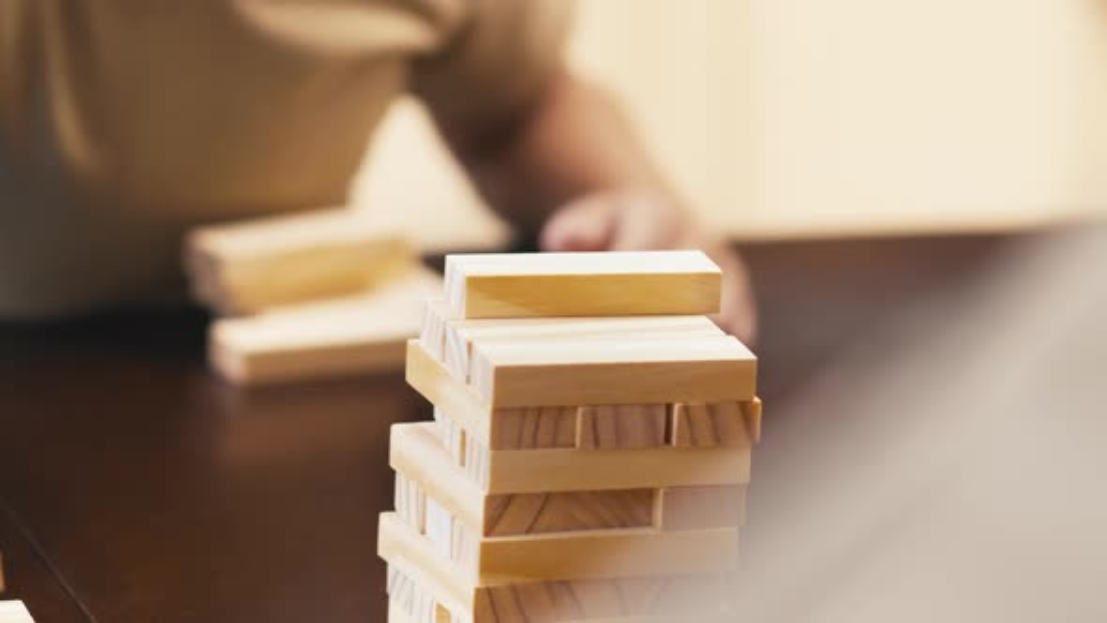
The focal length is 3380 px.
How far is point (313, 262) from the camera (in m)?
1.301
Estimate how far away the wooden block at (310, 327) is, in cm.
126.3
